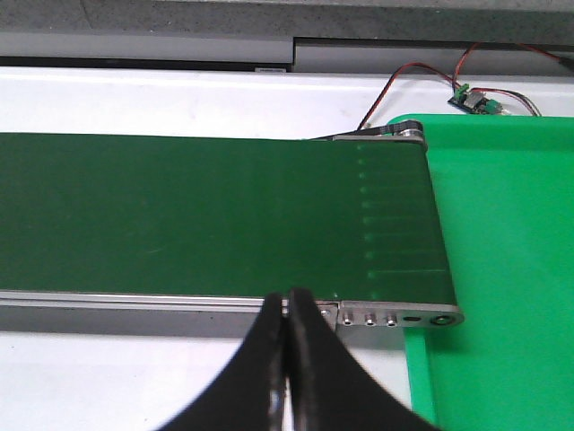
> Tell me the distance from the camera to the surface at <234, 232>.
0.321 m.
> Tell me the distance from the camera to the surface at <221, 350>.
0.336 m.
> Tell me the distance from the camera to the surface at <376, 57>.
0.532 m.
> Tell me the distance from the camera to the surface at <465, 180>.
0.433 m.
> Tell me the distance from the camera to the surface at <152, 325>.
0.329 m.
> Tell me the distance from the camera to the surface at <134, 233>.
0.321 m.
